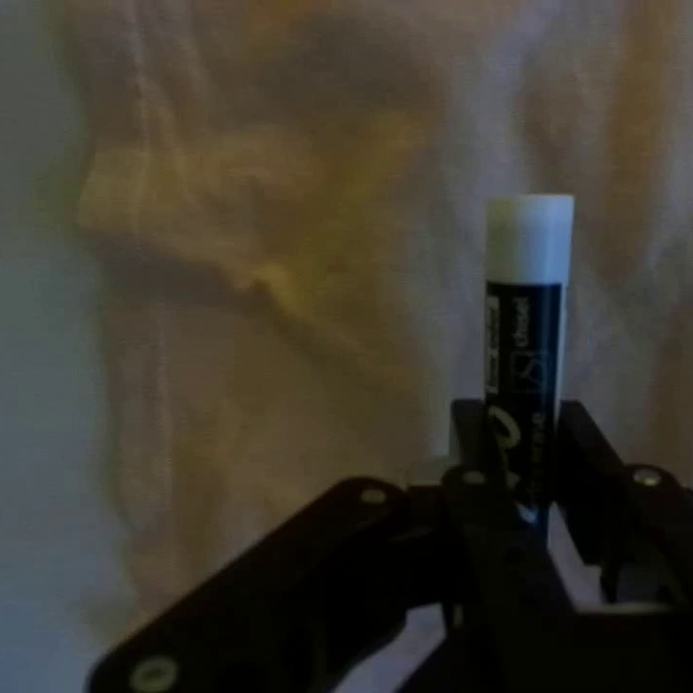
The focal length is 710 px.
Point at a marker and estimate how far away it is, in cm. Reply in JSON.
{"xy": [525, 357], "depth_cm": 15.0}
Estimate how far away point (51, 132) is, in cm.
22.8
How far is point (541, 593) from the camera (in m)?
0.090
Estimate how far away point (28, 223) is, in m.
0.240
